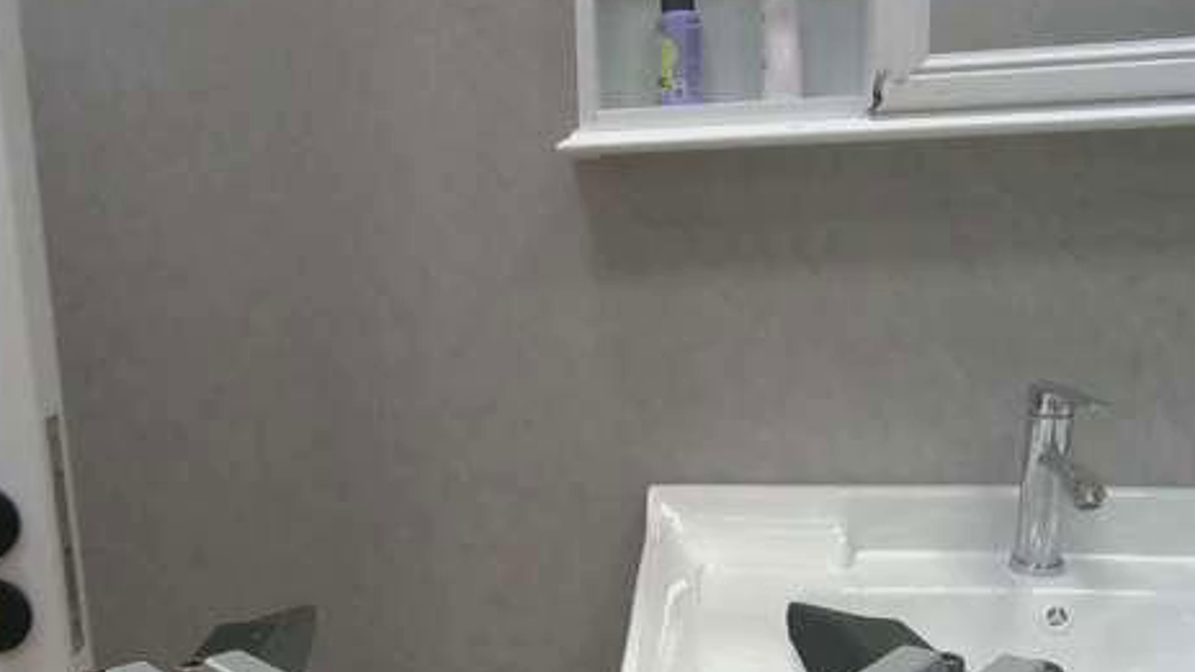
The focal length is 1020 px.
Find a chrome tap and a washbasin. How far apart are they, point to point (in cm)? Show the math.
Chrome tap: pixel (1049, 480), depth ≈ 99.8 cm
Washbasin: pixel (1180, 616), depth ≈ 96.0 cm
Gap across the image ≈ 16.6 cm
Depth gap = 99.8 - 96.0 = 3.8 cm
Total distance = sqrt(gap across the image^2 + depth gap^2) = sqrt(16.6^2 + 3.8^2) = 17.0 cm
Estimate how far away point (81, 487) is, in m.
1.172
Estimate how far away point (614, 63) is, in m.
1.078
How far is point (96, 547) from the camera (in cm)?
126.4
